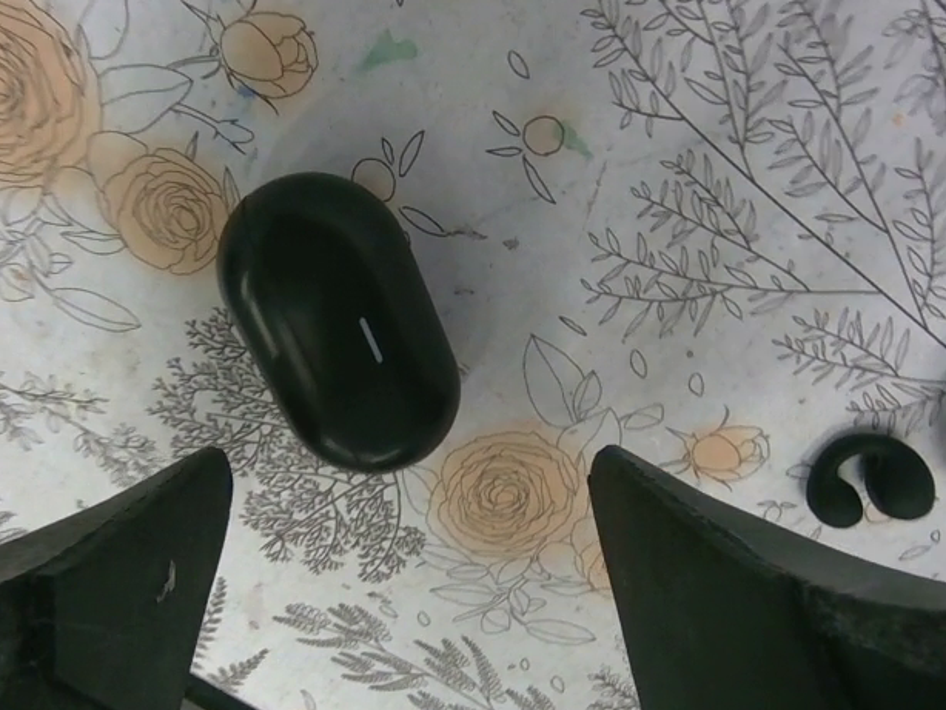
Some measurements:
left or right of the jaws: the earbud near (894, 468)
Right!
